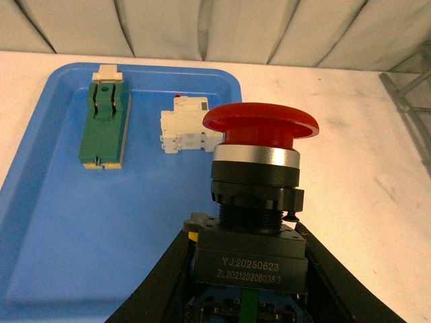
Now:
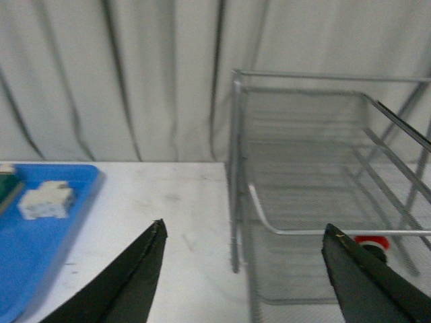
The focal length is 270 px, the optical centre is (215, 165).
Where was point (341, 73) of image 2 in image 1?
out of view
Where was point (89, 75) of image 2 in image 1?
out of view
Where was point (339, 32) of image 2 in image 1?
out of view
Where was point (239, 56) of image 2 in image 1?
out of view
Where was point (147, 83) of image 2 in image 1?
out of view
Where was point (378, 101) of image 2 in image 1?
out of view
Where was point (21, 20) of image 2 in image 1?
out of view
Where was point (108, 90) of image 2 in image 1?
out of view
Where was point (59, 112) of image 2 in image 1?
out of view
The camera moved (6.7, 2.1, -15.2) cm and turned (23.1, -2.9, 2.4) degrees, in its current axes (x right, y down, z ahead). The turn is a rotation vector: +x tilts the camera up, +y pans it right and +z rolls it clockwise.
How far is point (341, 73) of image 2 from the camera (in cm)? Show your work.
In image 1: out of view, so can't triangulate
Estimated depth ~ 49.2 cm
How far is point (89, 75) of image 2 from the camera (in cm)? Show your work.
In image 1: out of view, so can't triangulate
Estimated depth ~ 48.4 cm
